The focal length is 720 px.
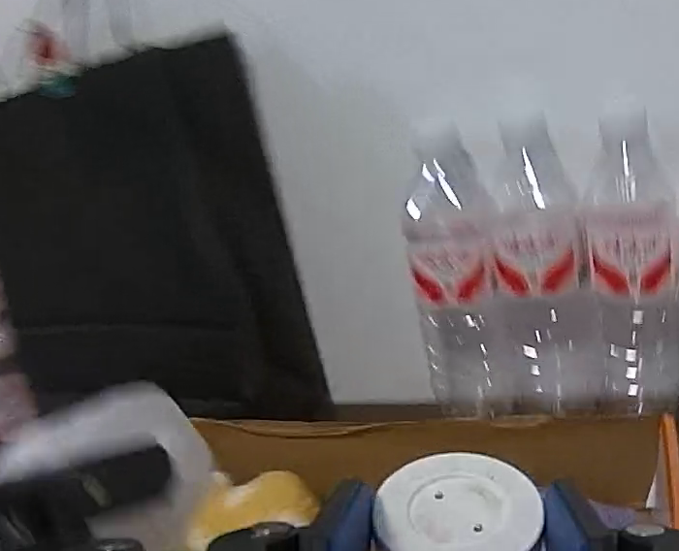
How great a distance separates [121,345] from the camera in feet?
1.80

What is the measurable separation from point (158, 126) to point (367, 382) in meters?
0.28

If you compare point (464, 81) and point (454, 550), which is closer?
point (454, 550)

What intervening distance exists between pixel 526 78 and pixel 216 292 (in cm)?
25.6

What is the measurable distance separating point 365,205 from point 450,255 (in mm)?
99

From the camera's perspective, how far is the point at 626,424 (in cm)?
37.2

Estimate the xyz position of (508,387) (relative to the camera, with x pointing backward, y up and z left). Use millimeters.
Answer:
(-513, -82, -123)

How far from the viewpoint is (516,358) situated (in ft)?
1.63

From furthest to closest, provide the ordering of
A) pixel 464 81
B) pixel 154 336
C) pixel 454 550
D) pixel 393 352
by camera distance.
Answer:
1. pixel 393 352
2. pixel 154 336
3. pixel 464 81
4. pixel 454 550

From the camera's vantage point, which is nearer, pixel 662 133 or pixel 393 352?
pixel 662 133

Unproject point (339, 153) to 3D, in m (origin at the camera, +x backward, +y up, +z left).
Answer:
(-0.544, 0.092, 0.001)

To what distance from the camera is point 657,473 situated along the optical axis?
14.33 inches

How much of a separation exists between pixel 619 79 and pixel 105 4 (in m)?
0.43

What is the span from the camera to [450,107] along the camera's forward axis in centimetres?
49.7

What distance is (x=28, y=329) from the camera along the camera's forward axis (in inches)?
23.45

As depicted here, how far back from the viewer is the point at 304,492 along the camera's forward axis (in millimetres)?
415

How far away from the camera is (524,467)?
40.1 cm
